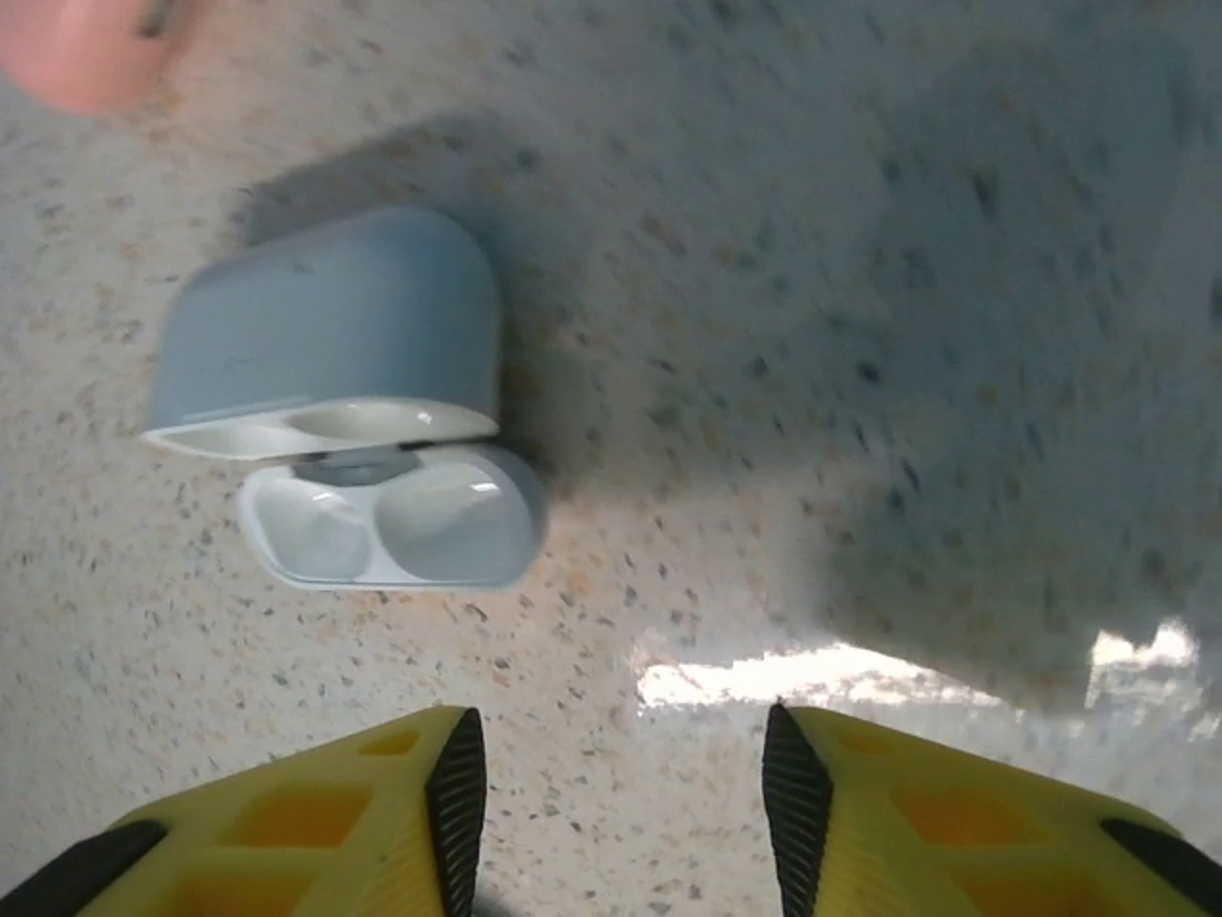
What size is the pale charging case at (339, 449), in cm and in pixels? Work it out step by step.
Actual size ≈ 5.4 cm
Opposite edges: (292, 237), (371, 588)
Size in the image = √((371 − 292)² + (588 − 237)²) = 360 px
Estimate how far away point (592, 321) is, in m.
0.104
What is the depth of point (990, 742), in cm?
10.0
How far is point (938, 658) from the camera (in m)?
0.099
